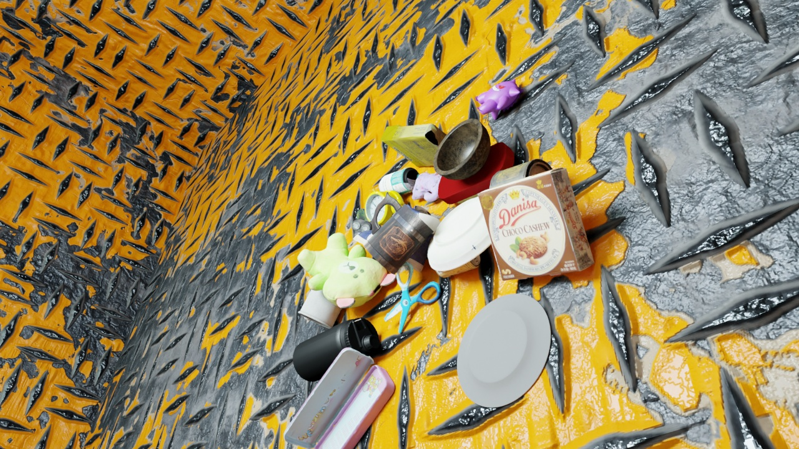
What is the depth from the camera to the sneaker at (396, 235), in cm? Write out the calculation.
Edge pixels: (378, 262), (428, 213)
Actual span parallel to the image plane ≈ 14.3 cm
Apparent span = sqrt((428 - 378)^2 + (262 - 213)^2) = 70 px
Focal length ≈ 570 px
Distance = focal length * actual span / apparent span = 570 * 14.3 / 70 = 116.4 cm
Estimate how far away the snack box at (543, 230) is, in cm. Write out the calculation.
Edge pixels: (527, 176), (556, 275)
Actual span parallel to the image plane ≈ 15.3 cm
Apparent span = sqrt((556 - 527)^2 + (275 - 176)^2) = 103 px
Distance = focal length * actual span / apparent span = 570 * 15.3 / 103 = 84.7 cm
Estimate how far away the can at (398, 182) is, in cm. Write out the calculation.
Edge pixels: (379, 186), (418, 174)
Actual span parallel to the image plane ≈ 9.5 cm
Apparent span = sqrt((418 - 379)^2 + (186 - 174)^2) = 41 px
Distance = focal length * actual span / apparent span = 570 * 9.5 / 41 = 132.1 cm
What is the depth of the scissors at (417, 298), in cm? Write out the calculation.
Edge pixels: (434, 281), (398, 332)
Actual span parallel to the image plane ≈ 11.6 cm
Apparent span = sqrt((434 - 398)^2 + (332 - 281)^2) = 62 px
Distance = focal length * actual span / apparent span = 570 * 11.6 / 62 = 106.6 cm
